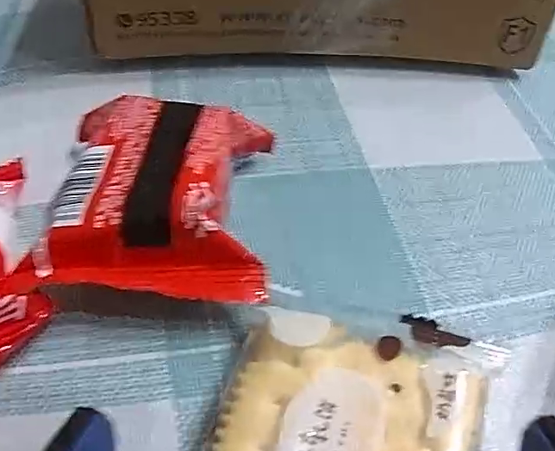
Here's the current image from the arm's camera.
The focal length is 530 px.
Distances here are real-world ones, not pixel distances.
1. Tell me the distance between point x=426, y=280 and point x=153, y=75.
14.5 cm
2. What's the front-to-back distance from point x=475, y=383 to point x=294, y=66, relative to the camera?
11.9 cm
3. how far away is point x=203, y=326 from the camera in this shot
14.7 cm
4. Checking: how far is point x=383, y=90 from point x=427, y=8?
4.3 cm
5. Depth to point x=426, y=280, please.
16.5 cm
6. What's the distance from my viewpoint to point x=153, y=75?
22.4 cm
7. What is the depth value of point x=427, y=8?
21.3 cm
